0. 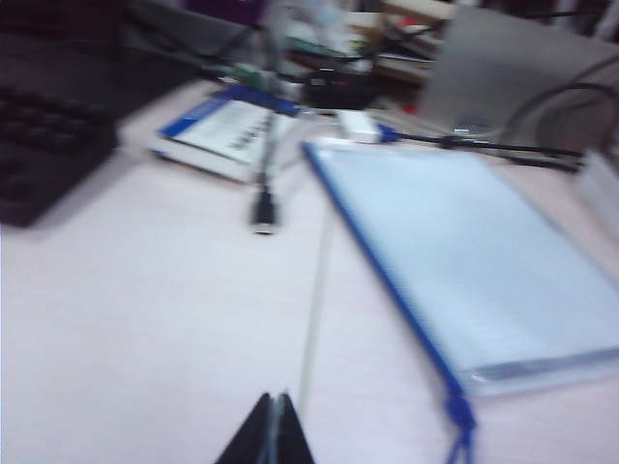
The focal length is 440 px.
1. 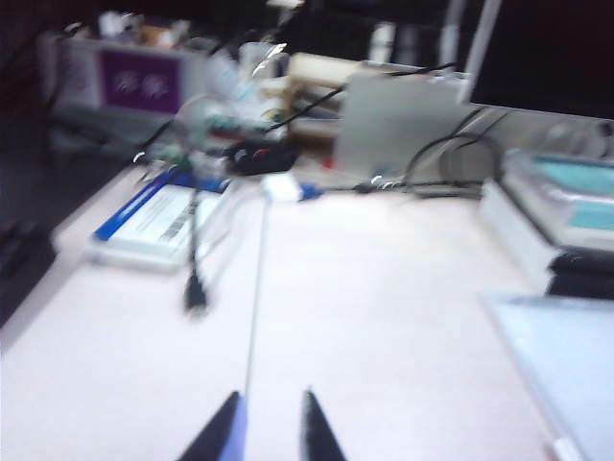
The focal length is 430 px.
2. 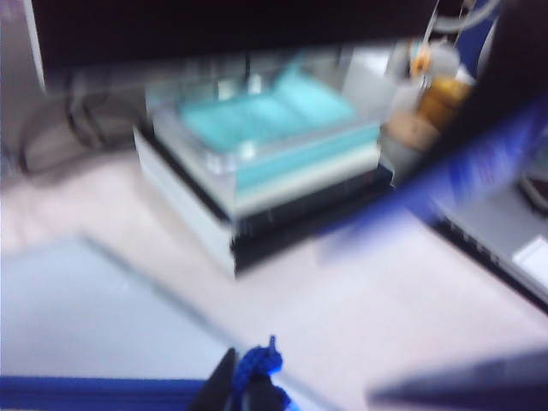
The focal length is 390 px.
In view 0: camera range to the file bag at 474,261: 0.387 m.
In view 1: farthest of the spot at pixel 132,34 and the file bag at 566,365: The spot at pixel 132,34.
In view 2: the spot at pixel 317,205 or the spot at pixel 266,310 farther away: The spot at pixel 317,205.
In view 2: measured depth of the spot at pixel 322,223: 0.475 m.
